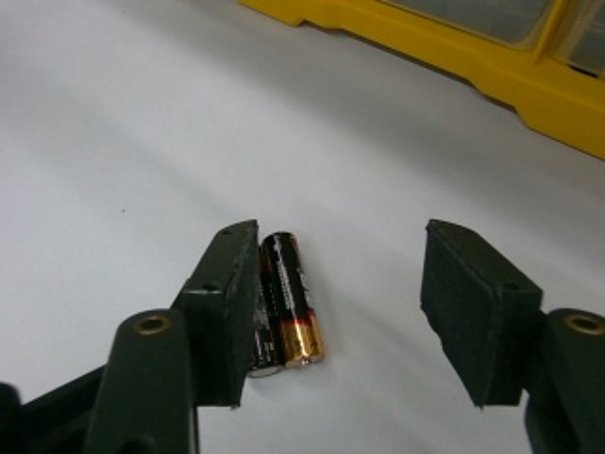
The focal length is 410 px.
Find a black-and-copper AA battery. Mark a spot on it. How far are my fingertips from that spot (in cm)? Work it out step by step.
Where the fingertips would meet: at (339, 250), depth: about 11.2 cm
Black-and-copper AA battery: at (282, 269), depth: about 15.1 cm
Ahead = object depth - fingertip depth = 15.1 - 11.2 = 3.9 cm
Right of the fingertips: about -1.8 cm
Down from the fingertips: about 0.9 cm
Distance = sqrt(ahead^2 + right^2 + down^2) = sqrt(3.9^2 + (-1.8)^2 + 0.9^2) = 4.4 cm
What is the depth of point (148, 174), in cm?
19.6
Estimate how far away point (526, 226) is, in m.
0.162
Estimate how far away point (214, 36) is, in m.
0.247
